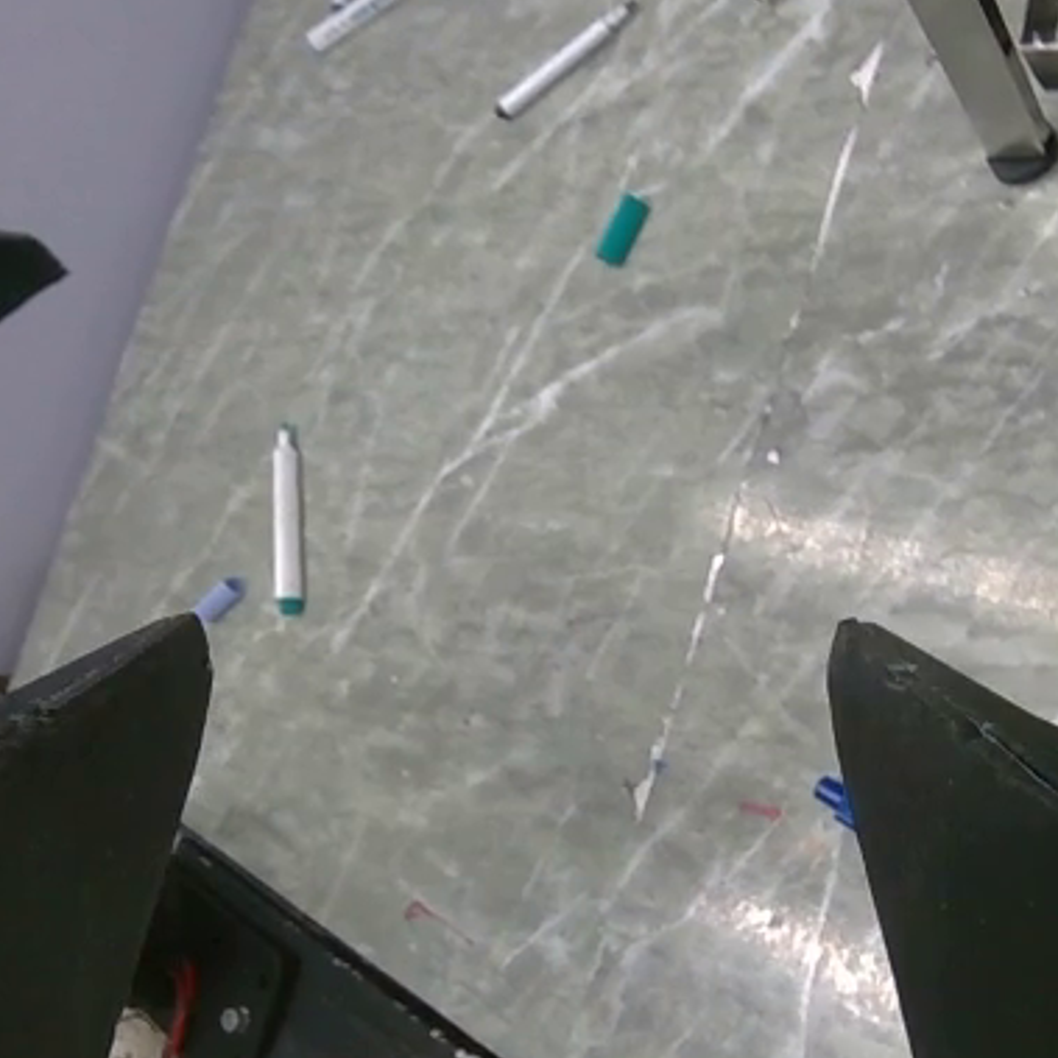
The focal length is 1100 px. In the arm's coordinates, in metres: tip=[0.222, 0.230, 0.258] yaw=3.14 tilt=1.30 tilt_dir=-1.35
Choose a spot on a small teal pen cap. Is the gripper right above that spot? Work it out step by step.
Small teal pen cap: at (626, 224)
Going straight down, the gripper lands at: (1055, 791)
Offset right in the picture ≈ -0.141 m
Offset up in the picture ≈ 0.254 m
Picture right, in the arm's axes = (cos(yaw), sin(yaw)) = (cos(3.14), sin(3.14)) = (-1.000, 0.002)
Picture up, in the arm's axes = (-sin(yaw), cos(yaw)) = (-0.002, -1.000)
Move = offset right × picture right + offset up × picture up = -0.141 × (-1.000, 0.002) + 0.254 × (-0.002, -1.000) = (0.140, -0.254) m
Goal = tip + move = (0.222, 0.230) + (0.140, -0.254) = (0.362, -0.024) m
Distance to move = √(0.140² + (-0.254)²) = 0.290 m
Lined up (within 0.02 m)? 0.290 ≥ 0.02, so no
